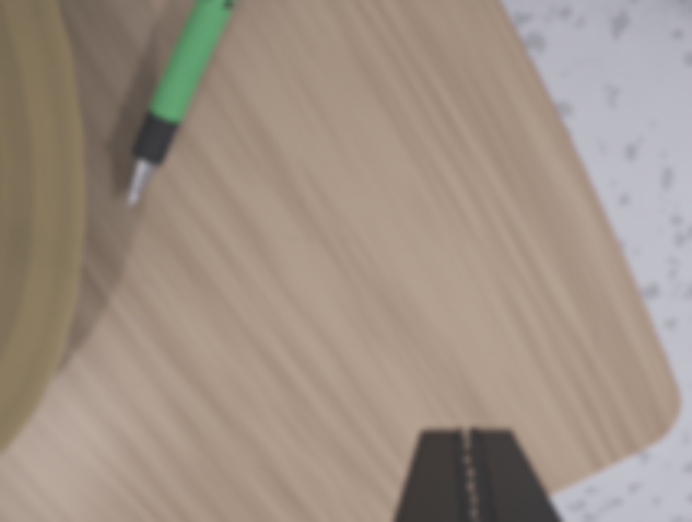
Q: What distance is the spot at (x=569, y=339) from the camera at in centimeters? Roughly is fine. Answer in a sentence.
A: The estimated depth of the spot at (x=569, y=339) from the camera is 20 cm.
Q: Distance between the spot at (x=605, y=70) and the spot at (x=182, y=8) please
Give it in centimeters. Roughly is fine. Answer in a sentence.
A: A string stretched from the spot at (x=605, y=70) to the spot at (x=182, y=8) would measure 12 cm.
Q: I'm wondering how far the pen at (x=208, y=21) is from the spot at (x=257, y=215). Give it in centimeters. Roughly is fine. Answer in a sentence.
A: The spot at (x=257, y=215) and the pen at (x=208, y=21) sit about 6 cm from each other.
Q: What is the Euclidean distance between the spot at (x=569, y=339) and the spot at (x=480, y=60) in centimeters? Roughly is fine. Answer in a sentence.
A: A straight line from the spot at (x=569, y=339) to the spot at (x=480, y=60) would be 9 cm long.
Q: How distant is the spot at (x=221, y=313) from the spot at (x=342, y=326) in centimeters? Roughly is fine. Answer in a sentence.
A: The distance from the spot at (x=342, y=326) to the spot at (x=221, y=313) is 4 cm.
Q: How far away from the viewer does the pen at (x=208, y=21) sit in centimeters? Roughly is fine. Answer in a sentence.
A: The pen at (x=208, y=21) is at a depth of 17 cm.
